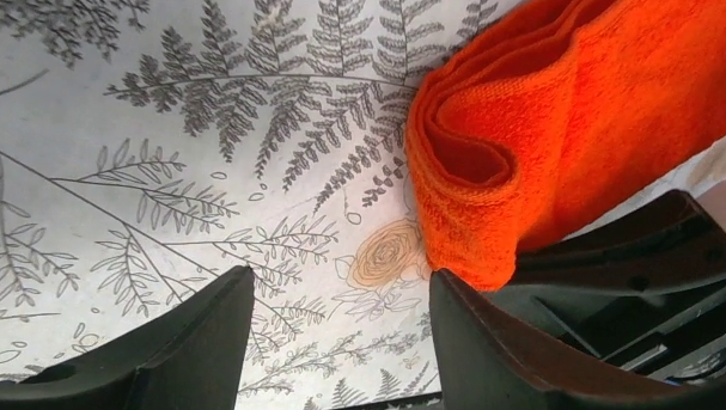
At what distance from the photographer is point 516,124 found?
18.0cm

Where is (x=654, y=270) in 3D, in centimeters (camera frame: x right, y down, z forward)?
(13.2, 3.0, 23.5)

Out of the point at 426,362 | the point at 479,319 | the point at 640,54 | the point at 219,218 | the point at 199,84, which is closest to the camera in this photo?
the point at 479,319

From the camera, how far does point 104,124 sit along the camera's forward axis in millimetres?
124

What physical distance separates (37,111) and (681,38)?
230mm

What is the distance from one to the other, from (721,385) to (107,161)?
13.3cm

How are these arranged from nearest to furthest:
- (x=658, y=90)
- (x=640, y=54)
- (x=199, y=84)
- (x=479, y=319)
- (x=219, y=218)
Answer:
(x=479, y=319) < (x=199, y=84) < (x=219, y=218) < (x=640, y=54) < (x=658, y=90)

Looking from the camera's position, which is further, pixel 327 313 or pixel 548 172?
pixel 327 313

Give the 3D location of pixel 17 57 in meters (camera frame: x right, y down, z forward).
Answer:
(-0.073, -0.031, 0.106)

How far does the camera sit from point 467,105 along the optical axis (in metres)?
0.17

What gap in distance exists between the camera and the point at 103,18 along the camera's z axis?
0.11m

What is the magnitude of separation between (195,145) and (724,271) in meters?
0.22

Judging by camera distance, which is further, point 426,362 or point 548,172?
point 426,362

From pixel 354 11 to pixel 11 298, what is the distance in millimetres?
125

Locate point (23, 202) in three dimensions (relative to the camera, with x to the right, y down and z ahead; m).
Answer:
(-0.085, -0.001, 0.125)

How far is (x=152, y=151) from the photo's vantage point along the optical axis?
135 millimetres

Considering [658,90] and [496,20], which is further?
[658,90]

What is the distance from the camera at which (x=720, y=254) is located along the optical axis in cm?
22.9

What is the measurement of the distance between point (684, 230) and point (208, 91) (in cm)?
22.8

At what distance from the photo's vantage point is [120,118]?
0.13 m

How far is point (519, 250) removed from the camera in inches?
10.07

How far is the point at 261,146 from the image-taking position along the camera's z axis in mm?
154

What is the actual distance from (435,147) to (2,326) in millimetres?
142
